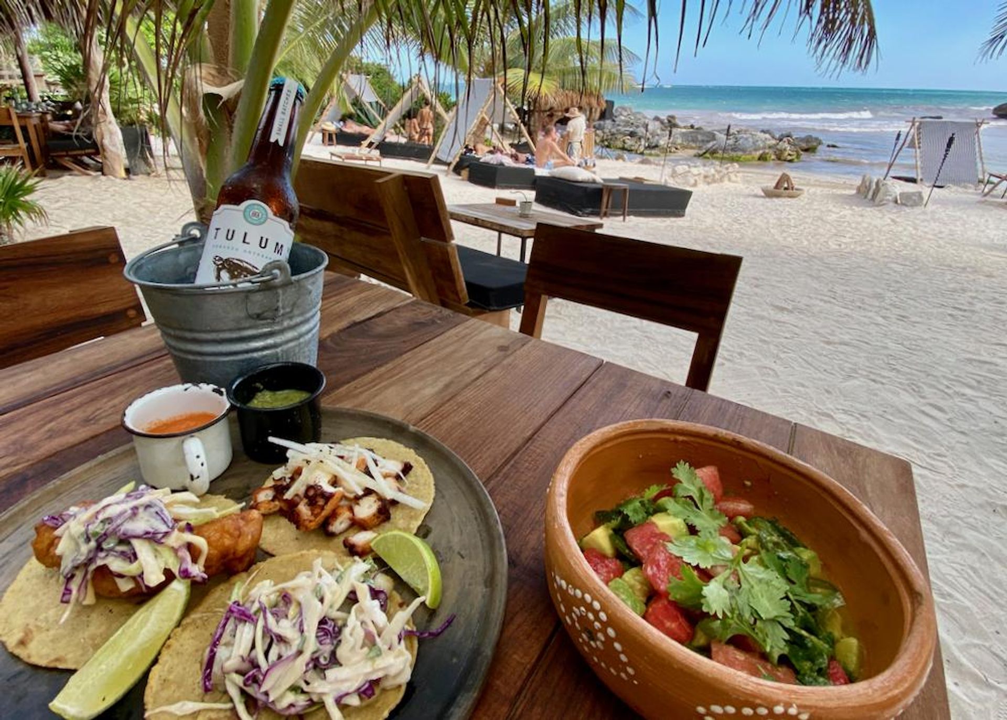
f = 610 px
Do you know how wide the galvanized metal bucket near <231, 309> is? A rough figure will do. Answer: 5 inches
Estimate the actual length of the fried fish fillet near <218, 556>. A rough figure will do. Answer: 4 inches
